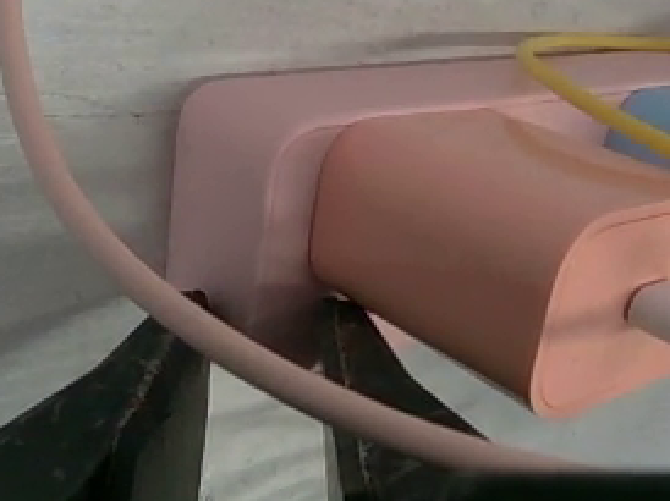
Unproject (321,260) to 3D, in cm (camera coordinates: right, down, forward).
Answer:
(-0.2, 0.1, 14.2)

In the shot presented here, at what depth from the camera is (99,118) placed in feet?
0.467

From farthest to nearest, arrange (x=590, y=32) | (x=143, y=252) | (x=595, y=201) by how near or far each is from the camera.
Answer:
(x=590, y=32) → (x=143, y=252) → (x=595, y=201)

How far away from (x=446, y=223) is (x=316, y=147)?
0.96 inches

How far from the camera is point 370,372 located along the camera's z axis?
0.111 meters

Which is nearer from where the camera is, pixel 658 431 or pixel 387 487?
pixel 387 487

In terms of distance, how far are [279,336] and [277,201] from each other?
0.069 ft

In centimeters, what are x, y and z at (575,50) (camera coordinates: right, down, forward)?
(5.2, -4.4, 21.0)

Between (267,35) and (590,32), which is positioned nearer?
(267,35)

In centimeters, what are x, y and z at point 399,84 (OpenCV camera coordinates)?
(1.1, -2.8, 16.2)

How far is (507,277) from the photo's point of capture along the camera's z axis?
11.8 centimetres

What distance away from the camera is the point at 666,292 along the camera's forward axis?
0.415 ft

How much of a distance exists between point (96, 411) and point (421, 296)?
0.160 feet

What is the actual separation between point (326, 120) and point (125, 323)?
1.99 inches

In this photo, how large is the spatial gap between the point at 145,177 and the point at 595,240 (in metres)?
0.072

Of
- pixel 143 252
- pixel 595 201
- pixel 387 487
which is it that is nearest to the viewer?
pixel 387 487

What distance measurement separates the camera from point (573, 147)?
5.68 inches

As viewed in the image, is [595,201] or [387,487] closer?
[387,487]

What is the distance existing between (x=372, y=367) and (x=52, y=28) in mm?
66

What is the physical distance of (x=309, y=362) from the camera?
0.488 feet

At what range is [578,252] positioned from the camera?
0.115 m

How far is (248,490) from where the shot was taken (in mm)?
200

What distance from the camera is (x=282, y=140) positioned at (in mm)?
135
